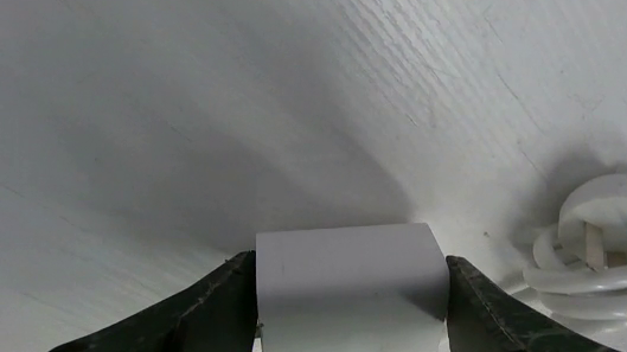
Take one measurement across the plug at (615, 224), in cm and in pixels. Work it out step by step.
Physical size ≈ 2.8 cm
Endpoints: (615, 255), (616, 175)
Apparent size = √((616 - 615)² + (255 - 175)²) = 80 px
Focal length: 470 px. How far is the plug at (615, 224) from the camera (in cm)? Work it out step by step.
Distance = focal length · physical size / apparent size = 470 · 2.8 / 80 = 16.4 cm
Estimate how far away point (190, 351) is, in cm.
9.1
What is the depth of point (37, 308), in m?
0.15
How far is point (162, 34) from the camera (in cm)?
11.5
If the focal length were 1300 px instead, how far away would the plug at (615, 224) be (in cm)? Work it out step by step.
Distance = focal length · physical size / apparent size = 1300 · 2.8 / 80 = 45.5 cm
